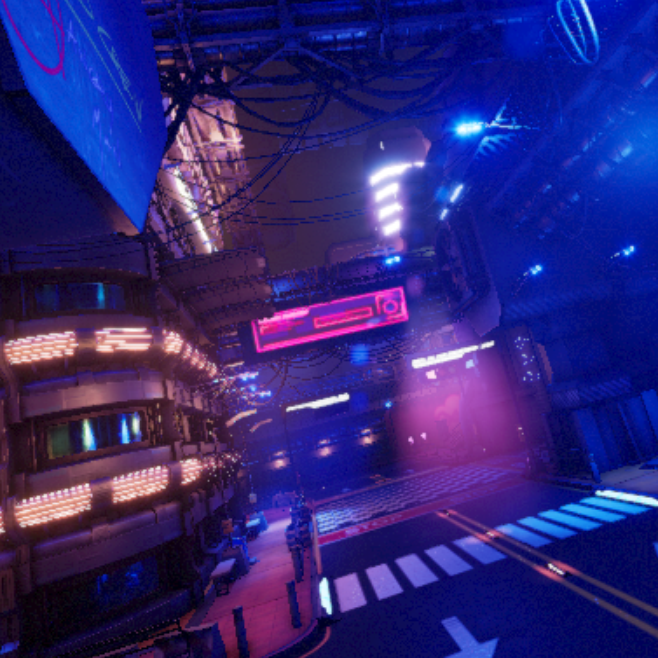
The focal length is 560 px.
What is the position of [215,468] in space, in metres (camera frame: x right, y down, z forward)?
(-4.56, 5.72, 25.44)

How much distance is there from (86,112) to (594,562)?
14.4m

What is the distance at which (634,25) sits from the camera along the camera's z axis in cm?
1231

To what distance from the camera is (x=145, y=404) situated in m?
21.4

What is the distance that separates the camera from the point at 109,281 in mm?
21448

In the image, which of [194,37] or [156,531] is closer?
[194,37]

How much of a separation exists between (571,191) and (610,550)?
13032mm

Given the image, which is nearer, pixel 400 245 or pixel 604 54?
pixel 604 54

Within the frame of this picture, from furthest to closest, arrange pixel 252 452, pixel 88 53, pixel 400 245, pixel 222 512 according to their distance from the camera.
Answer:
1. pixel 400 245
2. pixel 252 452
3. pixel 222 512
4. pixel 88 53

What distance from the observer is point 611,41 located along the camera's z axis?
13270 mm

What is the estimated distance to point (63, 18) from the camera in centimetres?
569

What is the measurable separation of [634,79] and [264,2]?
35.0ft

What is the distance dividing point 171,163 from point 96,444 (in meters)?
13.3

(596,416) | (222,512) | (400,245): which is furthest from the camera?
(400,245)

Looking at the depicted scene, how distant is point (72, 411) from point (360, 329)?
27.5m

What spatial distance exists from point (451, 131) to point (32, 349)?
2404 centimetres

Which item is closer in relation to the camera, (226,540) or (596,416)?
(596,416)

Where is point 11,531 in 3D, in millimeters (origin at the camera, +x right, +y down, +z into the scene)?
(-8640, 5465, 17800)

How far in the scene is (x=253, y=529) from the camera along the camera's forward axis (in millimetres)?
35156

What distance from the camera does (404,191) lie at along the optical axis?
48.6 meters

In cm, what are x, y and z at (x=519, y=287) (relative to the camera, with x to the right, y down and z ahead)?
(844, -188, 2363)

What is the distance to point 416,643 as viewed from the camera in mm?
12448

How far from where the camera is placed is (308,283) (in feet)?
130
